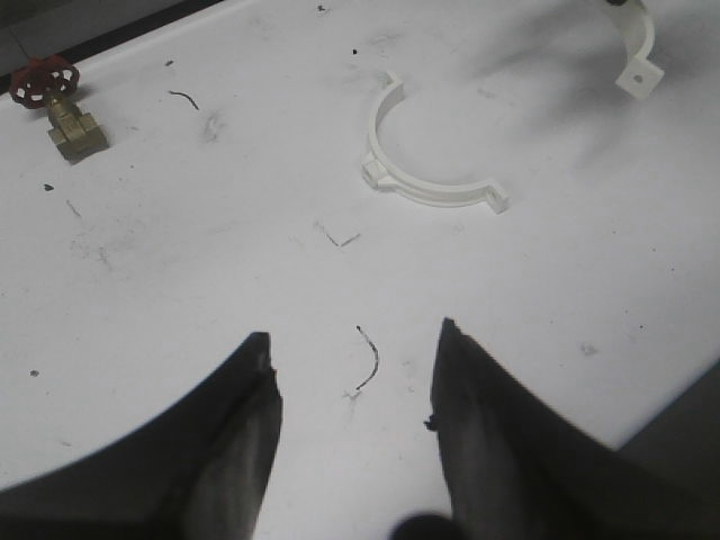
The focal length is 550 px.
the spot at (465,260) camera distance: 389 millimeters
the spot at (448,335) camera distance: 118 millimeters
the spot at (354,230) camera distance: 400 millimeters
the spot at (138,443) camera distance: 75 millimeters
